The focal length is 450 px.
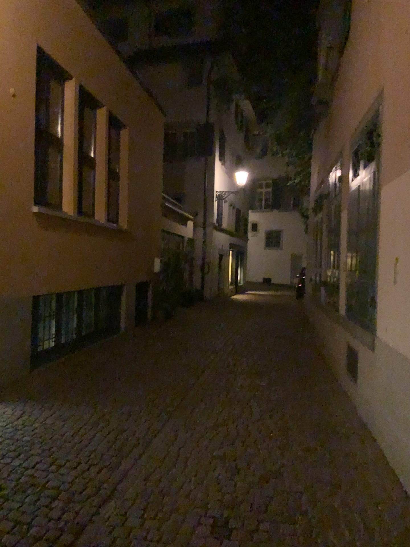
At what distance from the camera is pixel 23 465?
130 inches

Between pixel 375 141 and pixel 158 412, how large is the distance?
332cm

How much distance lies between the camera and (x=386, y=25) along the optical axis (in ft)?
12.4

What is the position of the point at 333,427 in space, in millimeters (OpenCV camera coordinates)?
(1174, 1454, 4141)

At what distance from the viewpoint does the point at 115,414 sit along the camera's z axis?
14.6 feet

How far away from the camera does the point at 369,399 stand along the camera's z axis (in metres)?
4.07

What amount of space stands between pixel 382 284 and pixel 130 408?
8.95 ft

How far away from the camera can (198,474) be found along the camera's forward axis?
3.28 metres

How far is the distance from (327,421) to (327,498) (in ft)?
4.56

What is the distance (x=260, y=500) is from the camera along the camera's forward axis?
116 inches

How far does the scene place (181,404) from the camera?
484 cm

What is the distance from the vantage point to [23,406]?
14.5 ft

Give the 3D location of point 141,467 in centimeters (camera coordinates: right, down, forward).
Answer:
(-47, 148, 337)

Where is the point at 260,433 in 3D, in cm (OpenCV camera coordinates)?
(50, 147, 402)

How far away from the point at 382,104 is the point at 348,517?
126 inches

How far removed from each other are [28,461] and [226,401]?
2187mm

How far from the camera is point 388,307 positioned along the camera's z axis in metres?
3.70
